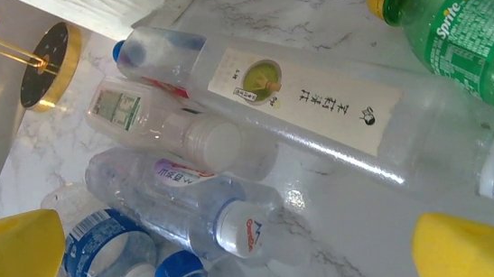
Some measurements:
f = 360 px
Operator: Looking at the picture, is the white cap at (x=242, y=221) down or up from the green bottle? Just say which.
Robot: down
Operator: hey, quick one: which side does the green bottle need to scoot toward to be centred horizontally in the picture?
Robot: left
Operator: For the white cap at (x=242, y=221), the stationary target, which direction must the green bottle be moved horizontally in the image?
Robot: left
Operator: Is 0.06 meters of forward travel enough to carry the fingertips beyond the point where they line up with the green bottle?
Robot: No
